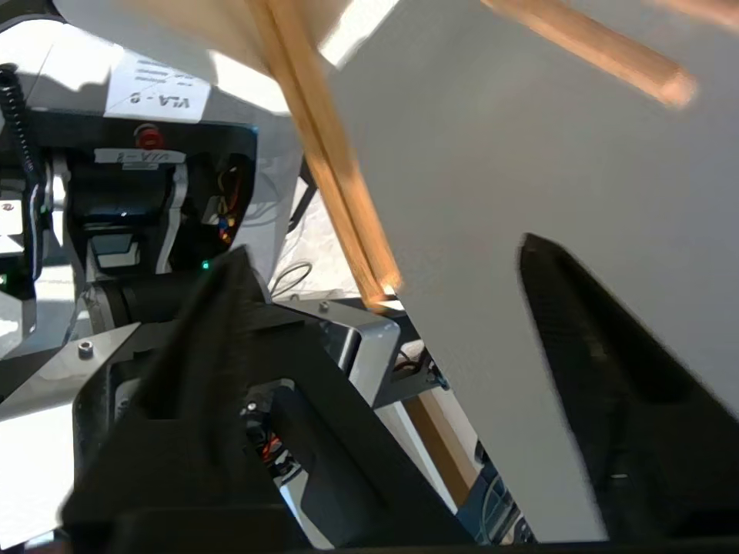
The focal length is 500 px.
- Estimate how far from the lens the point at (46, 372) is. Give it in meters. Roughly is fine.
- 0.34 meters
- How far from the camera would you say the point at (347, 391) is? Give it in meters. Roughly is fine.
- 0.41 meters
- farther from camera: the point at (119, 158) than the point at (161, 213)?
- No
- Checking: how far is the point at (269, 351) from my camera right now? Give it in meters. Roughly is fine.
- 0.43 meters
